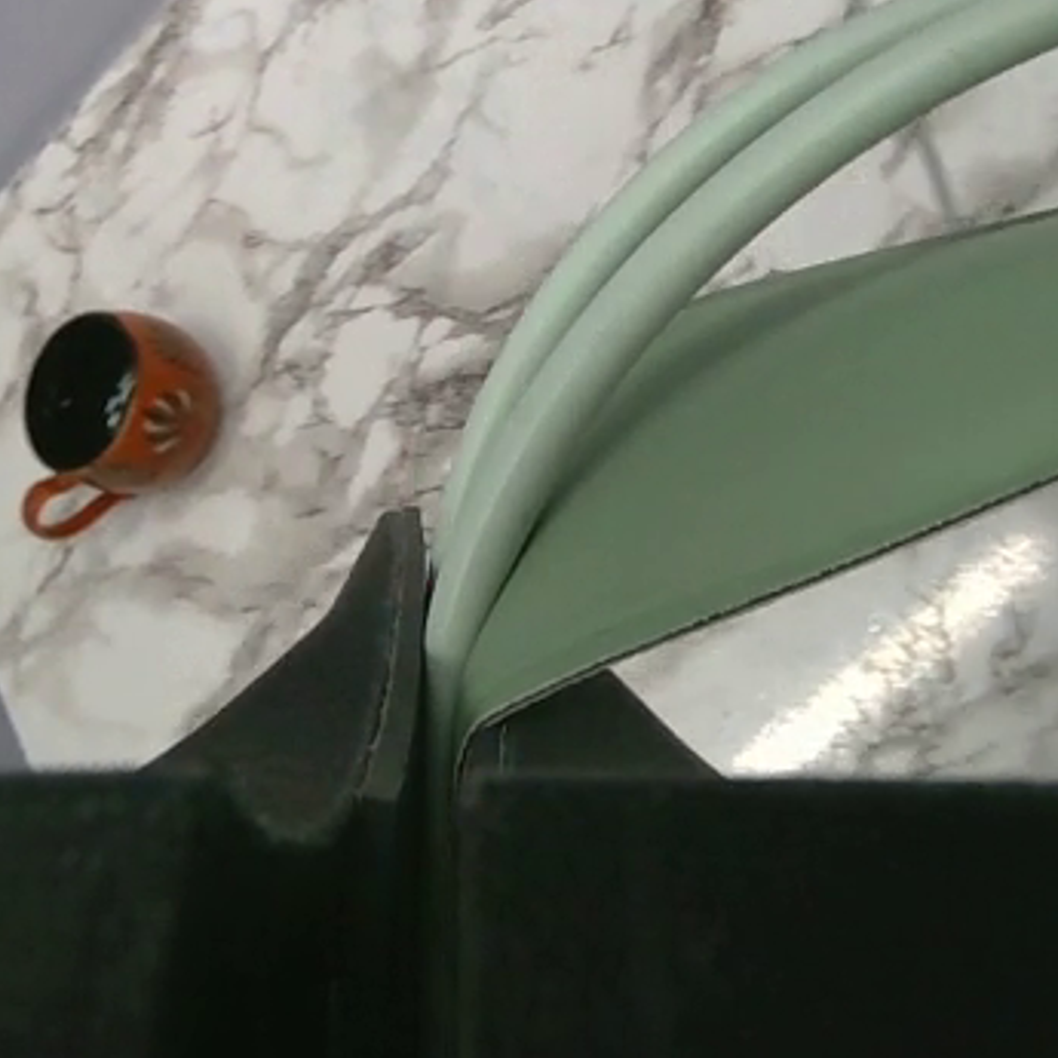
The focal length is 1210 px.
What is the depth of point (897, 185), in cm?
43.4
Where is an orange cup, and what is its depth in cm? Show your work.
Position in the image: (127, 406)
Edge pixels: (25, 424), (215, 429)
Apparent size = √((215 - 25)² + (429 - 424)²) = 190 px
Real size ≈ 8.5 cm
Depth = focal length × real size / apparent size = 1210 × 8.5 / 190 = 54.1 cm
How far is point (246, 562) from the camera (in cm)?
54.4
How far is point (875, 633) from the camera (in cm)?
41.1
